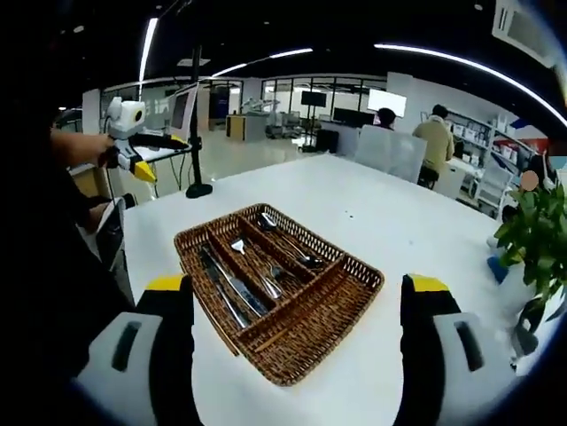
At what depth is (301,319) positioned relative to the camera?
0.25 meters

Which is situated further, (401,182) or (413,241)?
(401,182)

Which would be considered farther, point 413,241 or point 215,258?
point 413,241

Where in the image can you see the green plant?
(532, 235)

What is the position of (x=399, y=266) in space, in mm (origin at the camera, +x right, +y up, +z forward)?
(247, -158, 365)

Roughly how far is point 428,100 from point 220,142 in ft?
18.87

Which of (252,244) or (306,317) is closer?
(306,317)

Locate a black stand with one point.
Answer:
(195, 145)

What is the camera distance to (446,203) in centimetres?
70.3

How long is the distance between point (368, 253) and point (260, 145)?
4.61 meters

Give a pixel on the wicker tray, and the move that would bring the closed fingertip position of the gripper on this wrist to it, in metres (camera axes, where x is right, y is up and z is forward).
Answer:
[306,319], offset (0.010, -0.137, 0.125)

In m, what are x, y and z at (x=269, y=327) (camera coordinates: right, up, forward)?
(-0.035, -0.195, 0.233)

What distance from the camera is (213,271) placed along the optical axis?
1.064ft

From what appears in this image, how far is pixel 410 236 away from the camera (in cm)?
47.1

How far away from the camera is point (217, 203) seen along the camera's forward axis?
0.56 meters

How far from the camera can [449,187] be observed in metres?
2.04

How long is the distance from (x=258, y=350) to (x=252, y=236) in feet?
0.83

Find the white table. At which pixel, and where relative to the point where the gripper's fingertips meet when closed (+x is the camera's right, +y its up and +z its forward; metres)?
(400, 230), offset (0.314, -0.040, 0.370)

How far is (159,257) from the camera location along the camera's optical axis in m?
0.33

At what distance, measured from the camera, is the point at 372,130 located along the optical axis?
1.08 metres

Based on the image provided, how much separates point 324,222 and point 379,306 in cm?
28.9
